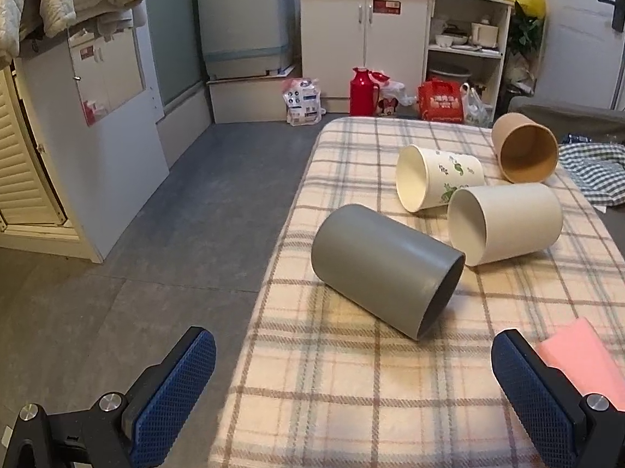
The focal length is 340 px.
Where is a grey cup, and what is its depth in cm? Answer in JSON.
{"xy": [385, 280], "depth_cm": 21.9}
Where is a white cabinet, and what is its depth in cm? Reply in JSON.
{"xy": [365, 42], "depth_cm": 163.9}
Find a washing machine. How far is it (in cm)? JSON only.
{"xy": [245, 15], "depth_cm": 145.4}
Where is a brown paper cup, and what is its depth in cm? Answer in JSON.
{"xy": [524, 149], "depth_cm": 45.3}
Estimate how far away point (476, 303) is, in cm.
27.1
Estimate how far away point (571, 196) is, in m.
0.399
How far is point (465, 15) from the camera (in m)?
1.666
